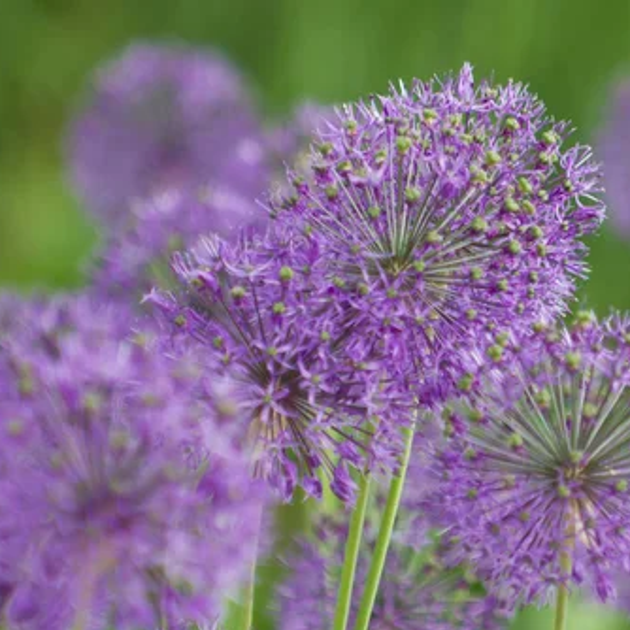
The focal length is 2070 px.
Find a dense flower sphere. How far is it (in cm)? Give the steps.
Pixel: (99, 481)
Edge pixels: (61, 300), (129, 625)
Apparent size = √((129 - 61)² + (625 - 300)²) = 332 px
Physical size ≈ 9.5 cm
Depth = focal length × physical size / apparent size = 2070 × 9.5 / 332 = 59.2 cm
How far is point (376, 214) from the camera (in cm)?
69.7
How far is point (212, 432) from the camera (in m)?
0.604
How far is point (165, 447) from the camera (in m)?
0.591
